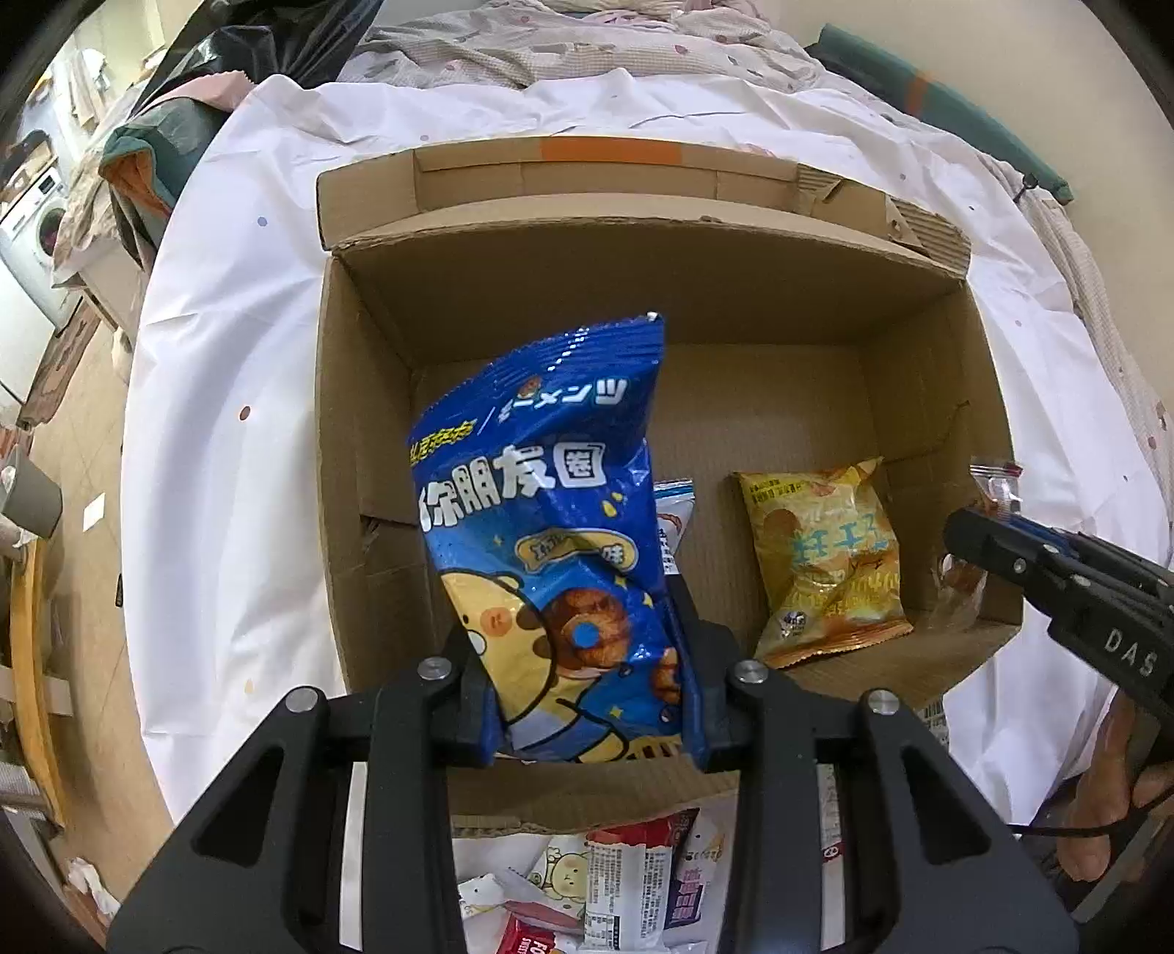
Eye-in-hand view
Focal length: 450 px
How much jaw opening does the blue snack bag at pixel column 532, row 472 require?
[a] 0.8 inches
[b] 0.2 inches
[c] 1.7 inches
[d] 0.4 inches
[c] 1.7 inches

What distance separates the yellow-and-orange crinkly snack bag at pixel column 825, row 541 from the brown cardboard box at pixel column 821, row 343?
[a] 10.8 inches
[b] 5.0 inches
[b] 5.0 inches

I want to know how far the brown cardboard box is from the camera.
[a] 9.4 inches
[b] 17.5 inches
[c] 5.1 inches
[a] 9.4 inches

